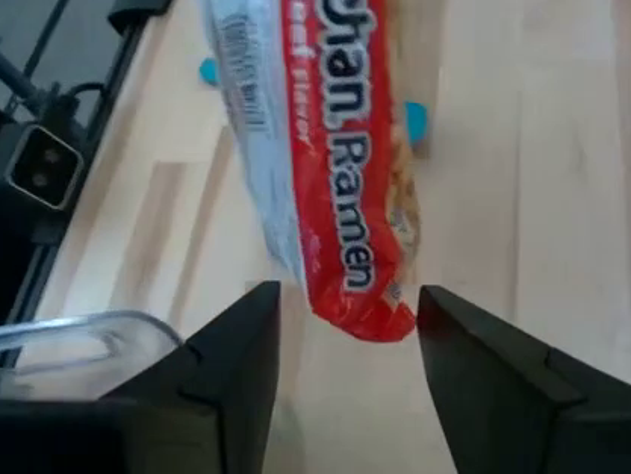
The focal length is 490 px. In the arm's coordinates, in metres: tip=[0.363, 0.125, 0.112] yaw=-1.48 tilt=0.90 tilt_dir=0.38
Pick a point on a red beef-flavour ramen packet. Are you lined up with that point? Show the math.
Red beef-flavour ramen packet: at (300, 3)
Going straight down, the gripper lands at: (352, 304)
Error right in the image ≈ 0.003 m
Error up in the image ≈ 0.042 m
Image right, in the arm's axes = (cos(yaw), sin(yaw)) = (cos(-1.48), sin(-1.48)) = (0.091, -0.996)
Image up, in the arm's axes = (-sin(yaw), cos(yaw)) = (0.996, 0.091)
Move = error right × image right + error up × image up = 0.003 × (0.091, -0.996) + 0.042 × (0.996, 0.091) = (0.042, 0.001) m
Goal = tip + move = (0.363, 0.125) + (0.042, 0.001) = (0.405, 0.126) m
Distance to move = √(0.042² + 0.001²) = 0.042 m
Lined up (within 0.02 m)? 0.042 ≥ 0.02, so no
